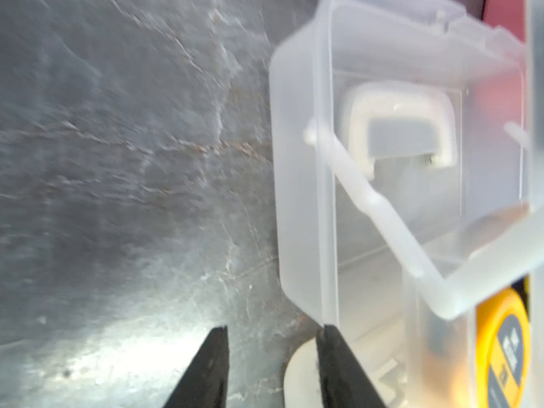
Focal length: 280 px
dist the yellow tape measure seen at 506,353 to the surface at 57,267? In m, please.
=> 0.176m
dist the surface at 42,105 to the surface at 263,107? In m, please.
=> 0.096m
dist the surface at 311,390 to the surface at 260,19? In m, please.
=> 0.198m
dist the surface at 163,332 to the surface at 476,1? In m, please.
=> 0.403m
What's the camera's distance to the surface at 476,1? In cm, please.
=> 28.5cm
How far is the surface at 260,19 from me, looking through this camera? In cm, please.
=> 14.4cm
